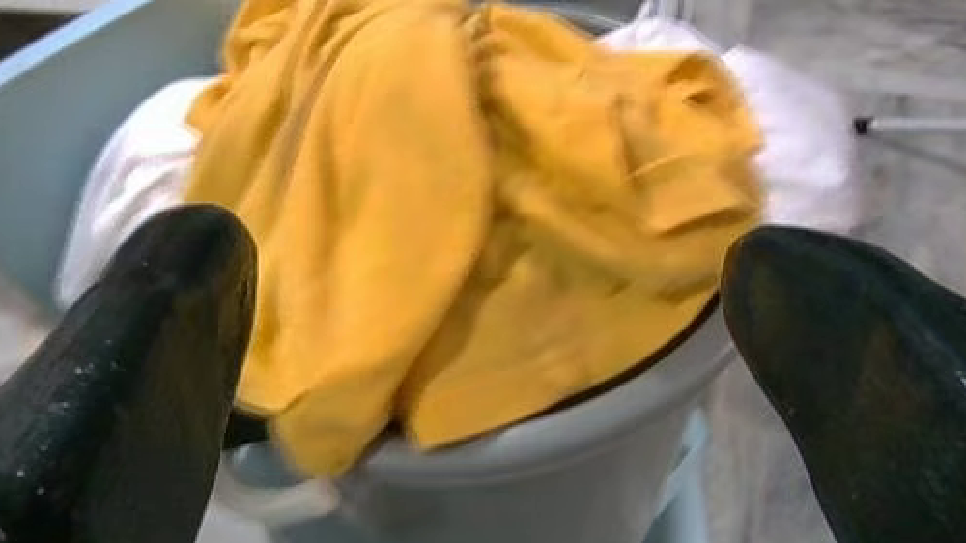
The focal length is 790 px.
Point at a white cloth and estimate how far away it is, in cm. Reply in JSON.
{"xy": [808, 167], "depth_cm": 36.0}
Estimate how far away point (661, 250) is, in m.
0.295
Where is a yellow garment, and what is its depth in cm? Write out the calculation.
Position in the image: (495, 205)
Opposite edges: (192, 179), (696, 314)
Apparent size = √((696 − 192)² + (314 − 179)²) = 522 px
Real size ≈ 21.7 cm
Distance = focal length × real size / apparent size = 790 × 21.7 / 522 = 32.8 cm
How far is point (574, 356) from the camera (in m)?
0.301
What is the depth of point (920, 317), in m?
0.073
